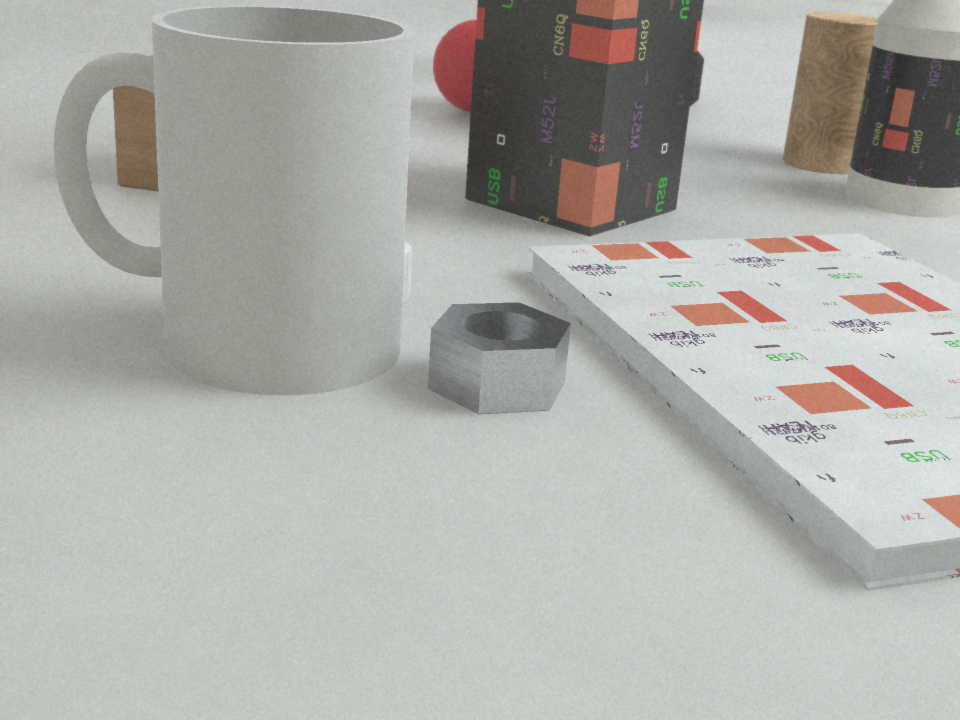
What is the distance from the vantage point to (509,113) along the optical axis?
21.30 inches

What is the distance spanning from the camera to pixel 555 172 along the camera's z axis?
53.3 cm

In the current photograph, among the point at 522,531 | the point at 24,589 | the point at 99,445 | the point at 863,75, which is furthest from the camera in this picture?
the point at 863,75

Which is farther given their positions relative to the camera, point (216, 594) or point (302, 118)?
point (302, 118)

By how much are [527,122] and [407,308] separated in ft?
0.466

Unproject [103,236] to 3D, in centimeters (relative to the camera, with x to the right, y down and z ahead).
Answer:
(-12.0, -3.9, 38.4)

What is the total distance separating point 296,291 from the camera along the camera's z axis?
0.348 metres

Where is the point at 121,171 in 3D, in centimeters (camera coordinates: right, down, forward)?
(-16.4, -8.6, 55.1)

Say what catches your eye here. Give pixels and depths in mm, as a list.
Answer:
- nut (498, 363): 351 mm

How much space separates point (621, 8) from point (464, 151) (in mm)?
183

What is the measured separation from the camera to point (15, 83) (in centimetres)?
75.2

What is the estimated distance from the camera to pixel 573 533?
297mm

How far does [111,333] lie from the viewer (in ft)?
1.294

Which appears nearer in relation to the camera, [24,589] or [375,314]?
[24,589]

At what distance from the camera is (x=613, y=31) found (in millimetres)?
496

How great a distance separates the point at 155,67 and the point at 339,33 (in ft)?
0.220

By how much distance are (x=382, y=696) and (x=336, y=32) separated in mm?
229

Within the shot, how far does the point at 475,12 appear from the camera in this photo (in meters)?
1.228
